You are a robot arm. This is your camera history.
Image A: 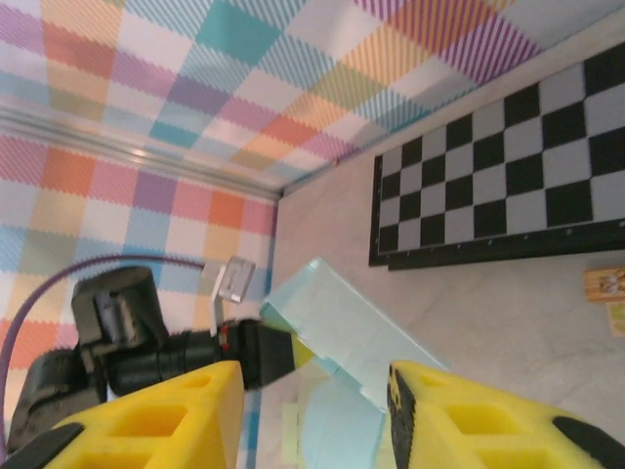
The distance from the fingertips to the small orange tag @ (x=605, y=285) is 14.1 inches.
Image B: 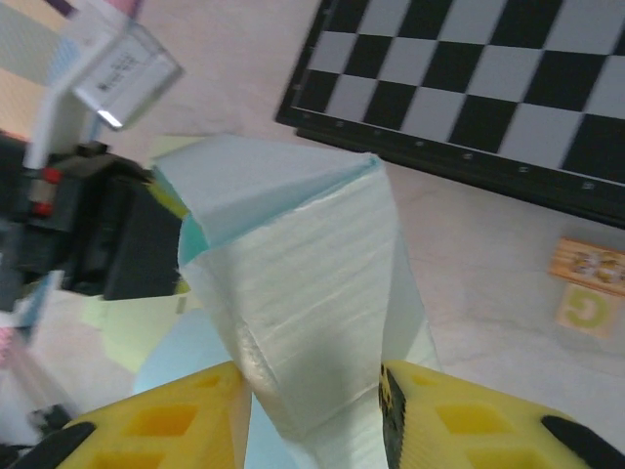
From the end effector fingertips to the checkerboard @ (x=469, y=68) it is 11.4 inches.
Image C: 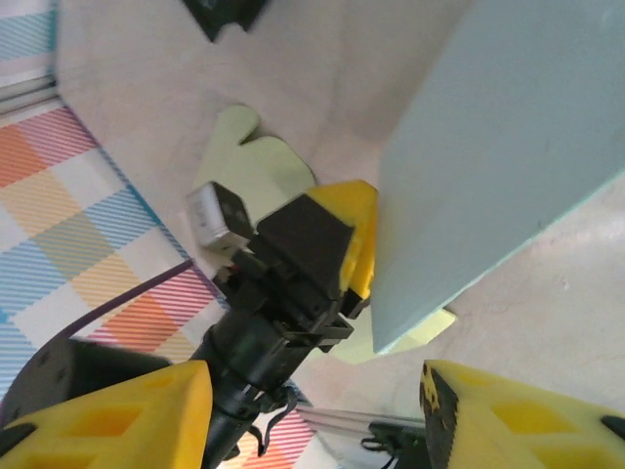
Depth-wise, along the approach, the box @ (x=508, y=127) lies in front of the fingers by 2.3 inches.
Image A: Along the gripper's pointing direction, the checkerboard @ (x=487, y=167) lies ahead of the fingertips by 14.0 inches.
